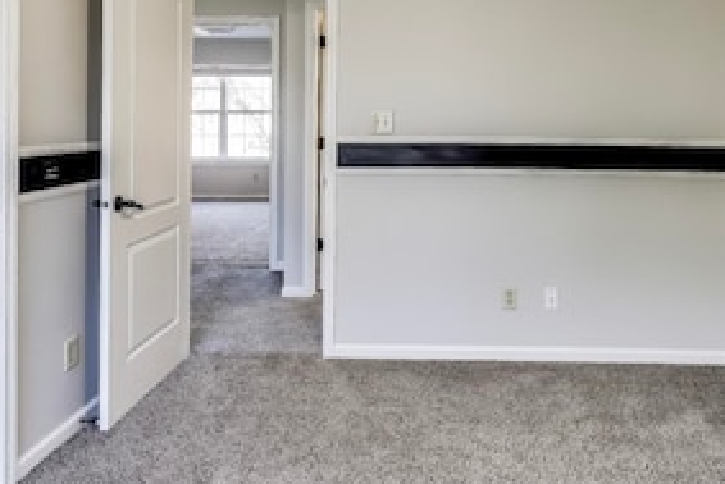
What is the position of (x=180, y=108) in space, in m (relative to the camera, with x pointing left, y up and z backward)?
(0.84, 0.64, -3.39)

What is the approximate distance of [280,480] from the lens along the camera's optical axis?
2502 millimetres

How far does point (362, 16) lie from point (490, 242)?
1.29 meters

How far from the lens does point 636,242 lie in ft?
11.1

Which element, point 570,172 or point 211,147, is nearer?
point 570,172

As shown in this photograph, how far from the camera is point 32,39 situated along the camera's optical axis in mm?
2496

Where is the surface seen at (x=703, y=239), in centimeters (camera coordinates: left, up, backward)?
(-169, 2, -336)

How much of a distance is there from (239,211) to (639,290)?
660 centimetres

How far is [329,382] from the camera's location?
3346 mm

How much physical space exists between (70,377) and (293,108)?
2617mm

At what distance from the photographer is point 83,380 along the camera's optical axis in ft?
9.86

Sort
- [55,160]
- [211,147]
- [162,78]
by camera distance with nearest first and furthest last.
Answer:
[55,160], [162,78], [211,147]

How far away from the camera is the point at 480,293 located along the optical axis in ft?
11.6

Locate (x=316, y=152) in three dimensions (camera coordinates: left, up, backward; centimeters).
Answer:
(30, 65, -494)

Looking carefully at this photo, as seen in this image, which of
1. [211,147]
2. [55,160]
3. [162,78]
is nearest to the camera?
[55,160]

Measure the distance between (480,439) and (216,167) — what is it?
27.7 feet

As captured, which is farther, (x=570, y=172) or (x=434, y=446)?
(x=570, y=172)

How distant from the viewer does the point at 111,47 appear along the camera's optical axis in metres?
2.72

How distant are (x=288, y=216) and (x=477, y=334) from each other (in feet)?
6.25

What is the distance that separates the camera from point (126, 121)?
2874 mm

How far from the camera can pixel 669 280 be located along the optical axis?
341cm

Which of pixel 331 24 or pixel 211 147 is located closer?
pixel 331 24

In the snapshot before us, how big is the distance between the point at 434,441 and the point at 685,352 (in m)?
1.51
